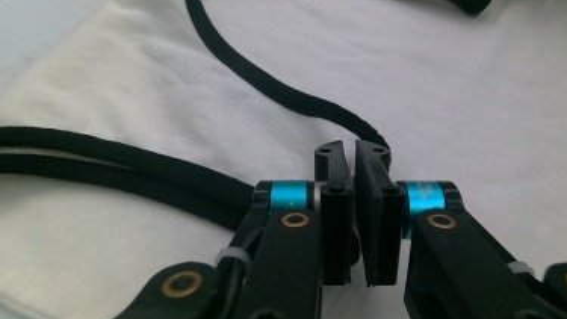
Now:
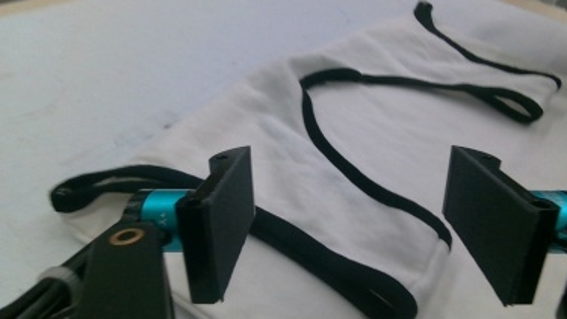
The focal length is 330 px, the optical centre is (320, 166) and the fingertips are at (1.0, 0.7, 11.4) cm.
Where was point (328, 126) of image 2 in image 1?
[228, 26]
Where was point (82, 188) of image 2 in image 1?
out of view
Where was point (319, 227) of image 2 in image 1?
[228, 158]
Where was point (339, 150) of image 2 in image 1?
[244, 54]
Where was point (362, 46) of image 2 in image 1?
out of view
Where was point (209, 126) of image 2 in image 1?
[71, 62]
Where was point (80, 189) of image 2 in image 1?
out of view
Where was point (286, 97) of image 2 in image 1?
[167, 6]
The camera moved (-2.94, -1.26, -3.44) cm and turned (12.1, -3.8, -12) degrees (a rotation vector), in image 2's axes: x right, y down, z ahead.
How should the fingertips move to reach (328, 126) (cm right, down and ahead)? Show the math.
Same point in image 1: (228, 26)
Lens distortion: small
With the camera's turn undone = (228, 26) rotated by (-12.1, 3.8, 12) degrees = (278, 91)
Parallax in x = 278 - 328 = -50 px
Pixels from centre = 278 - 320 = -42 px
Depth = (focal length · move right - pixels from centre · move ahead) / parallax = (330 · (-2.94) - (-42) · (-3.44)) / (-50) = (-970.2 - 144.48) / (-50) = -1114.68 / (-50) = 22.3 cm
Right of the camera = (x - centre x) · depth / focal length = (328 - 320) · 22.3 / 330 = 0.5 cm
Down from the camera = (y - centre y) · depth / focal length = (126 - 166) · 22.3 / 330 = -2.7 cm
From the fingertips = (right, down, depth) - fingertips = (0.5, -2.7, 22.3) - (1.0, 0.7, 11.4) = (-0.5, -3.4, 10.9) cm
Between the fingers? no
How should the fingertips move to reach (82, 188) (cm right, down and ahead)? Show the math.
Same point in image 1: out of view, so can't triangulate
Depth by eye ≈ 15.8 cm
Right of the camera ≈ -11.6 cm
Down from the camera ≈ 1.1 cm
From the fingertips = (right, down, depth) - fingertips = (-11.6, 1.1, 15.8) - (1.0, 0.7, 11.4) = (-12.6, 0.4, 4.4) cm
Between the fingers? no
